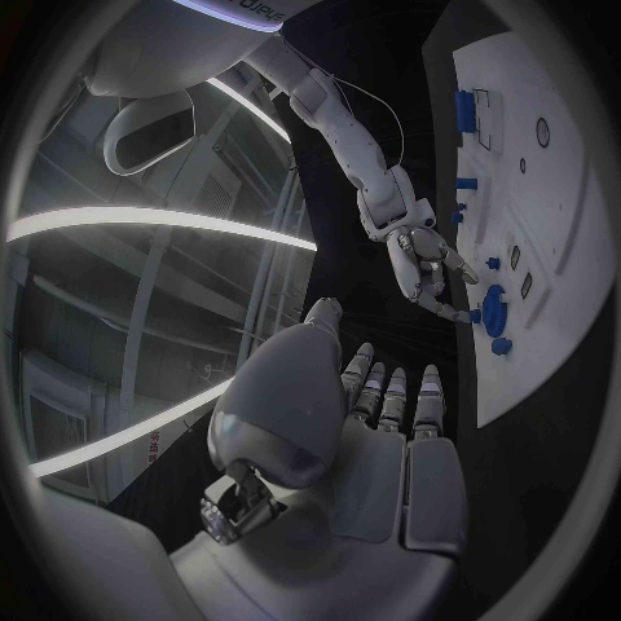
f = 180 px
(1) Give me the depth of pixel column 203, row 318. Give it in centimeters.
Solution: In camera coordinates, pixel column 203, row 318 has a depth of 208.9 centimeters.
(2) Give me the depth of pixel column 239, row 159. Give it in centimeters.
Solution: In camera coordinates, pixel column 239, row 159 has a depth of 209.7 centimeters.
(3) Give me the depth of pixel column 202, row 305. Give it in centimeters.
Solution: In camera coordinates, pixel column 202, row 305 has a depth of 190.3 centimeters.
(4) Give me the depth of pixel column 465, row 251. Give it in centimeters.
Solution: In camera coordinates, pixel column 465, row 251 has a depth of 29.6 centimeters.
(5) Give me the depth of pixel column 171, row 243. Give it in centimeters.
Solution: In camera coordinates, pixel column 171, row 243 has a depth of 163.4 centimeters.
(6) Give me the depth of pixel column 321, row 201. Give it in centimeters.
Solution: In camera coordinates, pixel column 321, row 201 has a depth of 145.9 centimeters.
